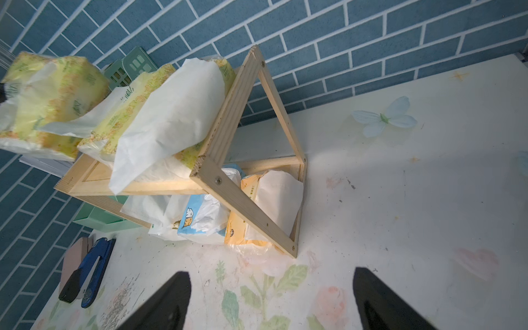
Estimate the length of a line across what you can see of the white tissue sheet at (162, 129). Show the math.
Actual size ≈ 12.2 cm
Opposite edges: (109, 182), (221, 73)
Apparent size = sqrt((221 - 109)^2 + (182 - 73)^2) = 156 px
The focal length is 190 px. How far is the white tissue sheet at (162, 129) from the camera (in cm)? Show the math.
Distance = focal length * actual size / apparent size = 190 * 12.2 / 156 = 14.9 cm
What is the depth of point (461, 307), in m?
0.204
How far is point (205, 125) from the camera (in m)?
0.155
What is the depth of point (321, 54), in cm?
41.1
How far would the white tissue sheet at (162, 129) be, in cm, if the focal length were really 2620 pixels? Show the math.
Distance = focal length * actual size / apparent size = 2620 * 12.2 / 156 = 204.9 cm
